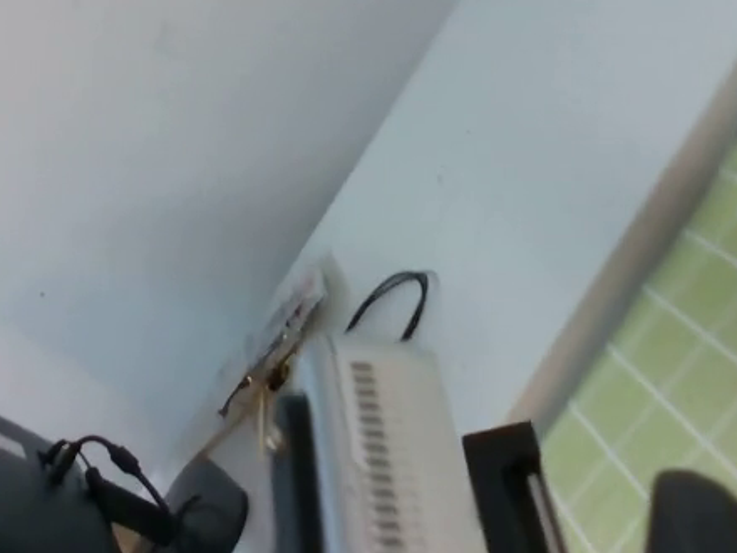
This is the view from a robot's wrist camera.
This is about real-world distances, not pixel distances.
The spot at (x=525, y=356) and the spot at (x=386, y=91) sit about 0.8 meters from each other.
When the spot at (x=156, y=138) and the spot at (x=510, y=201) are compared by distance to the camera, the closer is the spot at (x=510, y=201).
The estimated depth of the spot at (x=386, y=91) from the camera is 1.5 meters.
